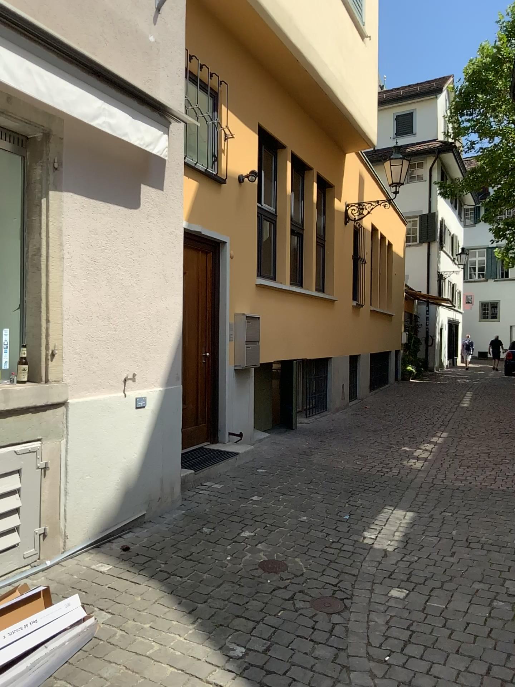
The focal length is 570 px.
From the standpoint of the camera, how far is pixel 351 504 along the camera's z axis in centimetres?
496

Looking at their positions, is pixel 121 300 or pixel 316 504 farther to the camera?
pixel 316 504

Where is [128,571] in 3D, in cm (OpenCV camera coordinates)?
(-77, 137, 341)

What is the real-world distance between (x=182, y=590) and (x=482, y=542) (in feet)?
7.24

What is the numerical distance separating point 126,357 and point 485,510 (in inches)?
126

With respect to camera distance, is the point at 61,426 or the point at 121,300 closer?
the point at 61,426

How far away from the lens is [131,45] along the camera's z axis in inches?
161

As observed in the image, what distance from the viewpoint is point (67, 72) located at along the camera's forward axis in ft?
10.8

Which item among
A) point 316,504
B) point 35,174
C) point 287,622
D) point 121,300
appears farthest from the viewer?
point 316,504

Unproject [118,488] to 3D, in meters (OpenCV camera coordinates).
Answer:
(-1.00, 1.04, 4.06)

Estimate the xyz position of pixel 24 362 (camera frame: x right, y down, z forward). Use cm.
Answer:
(-147, 13, 359)

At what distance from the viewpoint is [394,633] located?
2902mm

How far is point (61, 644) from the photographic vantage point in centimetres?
244

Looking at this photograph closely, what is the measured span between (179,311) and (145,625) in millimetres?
2495

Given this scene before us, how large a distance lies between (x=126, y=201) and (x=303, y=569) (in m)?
2.76

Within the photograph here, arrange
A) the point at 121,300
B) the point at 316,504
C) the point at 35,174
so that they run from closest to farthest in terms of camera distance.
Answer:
the point at 35,174
the point at 121,300
the point at 316,504

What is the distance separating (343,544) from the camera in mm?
4062

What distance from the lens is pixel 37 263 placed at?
3.56 m

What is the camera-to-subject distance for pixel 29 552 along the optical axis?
338cm

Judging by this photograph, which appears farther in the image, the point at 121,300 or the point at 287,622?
the point at 121,300

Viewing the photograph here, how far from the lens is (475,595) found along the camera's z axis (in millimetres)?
3291

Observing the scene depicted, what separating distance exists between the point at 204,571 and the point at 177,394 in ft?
5.05

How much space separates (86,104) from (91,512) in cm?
259
